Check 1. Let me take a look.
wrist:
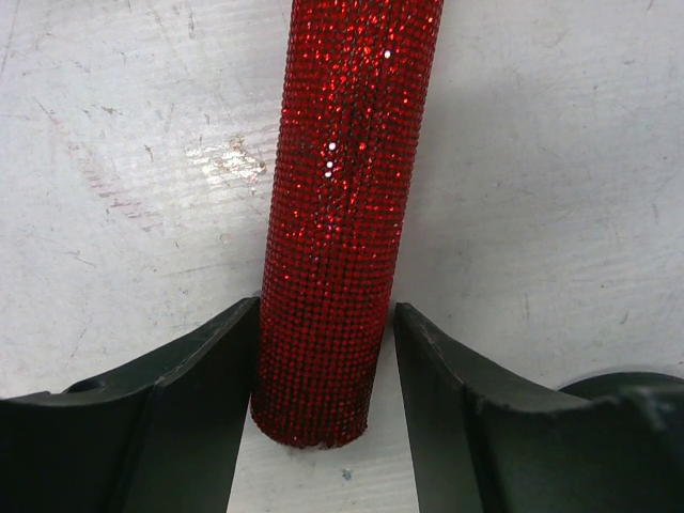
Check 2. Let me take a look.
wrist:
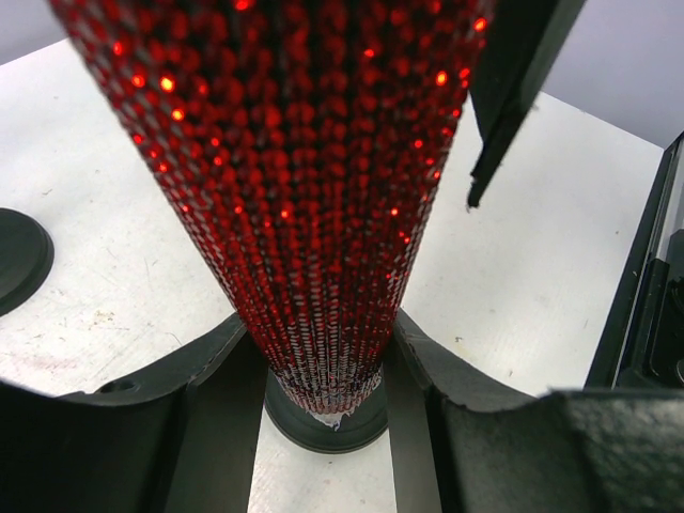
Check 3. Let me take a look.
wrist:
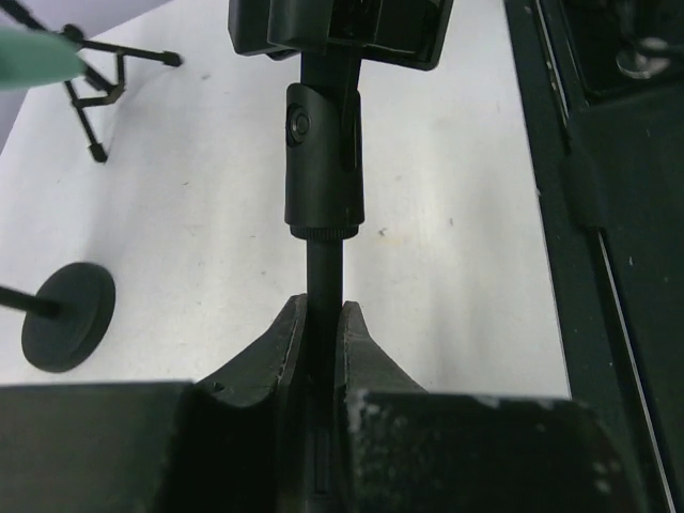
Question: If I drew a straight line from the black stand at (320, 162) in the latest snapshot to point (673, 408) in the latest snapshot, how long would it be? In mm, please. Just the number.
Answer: 219

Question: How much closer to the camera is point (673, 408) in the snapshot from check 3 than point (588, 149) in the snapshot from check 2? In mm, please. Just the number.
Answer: 319

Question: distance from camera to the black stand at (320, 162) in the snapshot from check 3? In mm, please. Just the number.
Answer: 113

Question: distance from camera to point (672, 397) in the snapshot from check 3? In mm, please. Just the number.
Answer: 208

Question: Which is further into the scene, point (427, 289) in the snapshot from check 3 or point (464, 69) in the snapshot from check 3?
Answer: point (464, 69) in the snapshot from check 3

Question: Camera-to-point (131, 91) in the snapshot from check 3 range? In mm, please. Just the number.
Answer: 532

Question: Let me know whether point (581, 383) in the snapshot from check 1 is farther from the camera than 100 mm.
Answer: Yes

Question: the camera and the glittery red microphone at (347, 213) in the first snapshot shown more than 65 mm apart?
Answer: Yes

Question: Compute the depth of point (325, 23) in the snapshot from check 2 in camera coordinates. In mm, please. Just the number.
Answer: 42

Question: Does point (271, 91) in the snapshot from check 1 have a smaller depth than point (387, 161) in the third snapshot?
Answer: Yes

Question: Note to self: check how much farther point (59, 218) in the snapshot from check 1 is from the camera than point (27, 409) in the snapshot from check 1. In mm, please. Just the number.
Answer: 104

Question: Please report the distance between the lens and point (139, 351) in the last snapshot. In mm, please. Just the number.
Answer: 360

